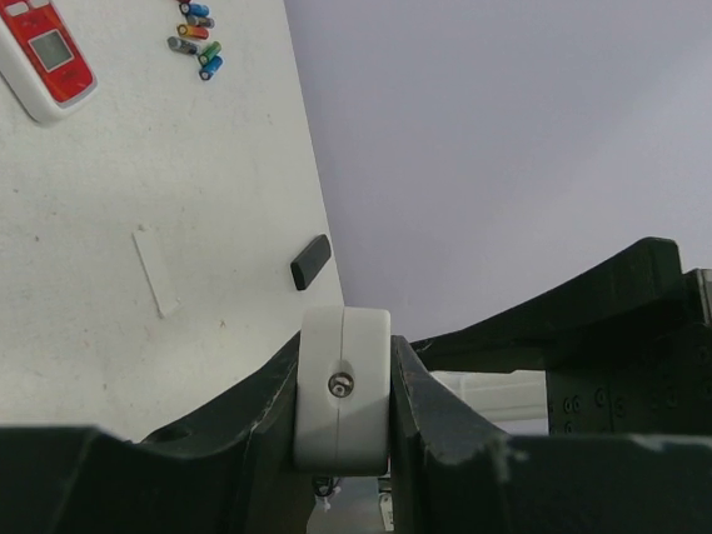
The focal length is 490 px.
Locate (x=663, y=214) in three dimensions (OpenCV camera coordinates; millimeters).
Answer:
(490, -84, 767)

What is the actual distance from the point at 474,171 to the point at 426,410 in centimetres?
76.5

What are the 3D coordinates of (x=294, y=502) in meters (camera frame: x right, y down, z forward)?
(-0.013, 0.051, 0.104)

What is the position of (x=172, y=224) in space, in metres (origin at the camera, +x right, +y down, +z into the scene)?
(-0.140, -0.032, 0.379)

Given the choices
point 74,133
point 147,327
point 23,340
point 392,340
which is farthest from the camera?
point 147,327

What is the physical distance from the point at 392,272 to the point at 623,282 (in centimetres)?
70.3

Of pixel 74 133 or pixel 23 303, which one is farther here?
pixel 74 133

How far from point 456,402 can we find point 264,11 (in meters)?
0.719

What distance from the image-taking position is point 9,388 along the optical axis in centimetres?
22.5

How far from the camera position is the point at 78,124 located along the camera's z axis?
299mm

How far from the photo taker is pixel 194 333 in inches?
15.01

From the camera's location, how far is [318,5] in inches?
32.21

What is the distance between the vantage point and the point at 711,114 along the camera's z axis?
73.5 cm

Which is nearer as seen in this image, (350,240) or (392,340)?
(392,340)

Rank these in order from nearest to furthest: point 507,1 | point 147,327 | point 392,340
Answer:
point 392,340, point 147,327, point 507,1

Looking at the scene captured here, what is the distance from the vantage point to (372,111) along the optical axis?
32.42 inches

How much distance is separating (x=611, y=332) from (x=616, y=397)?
2.6 centimetres

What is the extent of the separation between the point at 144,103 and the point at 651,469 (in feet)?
1.331

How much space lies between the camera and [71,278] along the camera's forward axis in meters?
0.273

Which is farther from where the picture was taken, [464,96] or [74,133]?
[464,96]

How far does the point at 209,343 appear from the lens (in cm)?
40.1

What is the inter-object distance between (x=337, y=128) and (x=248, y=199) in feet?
1.186

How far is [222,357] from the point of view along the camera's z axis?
41.5 cm
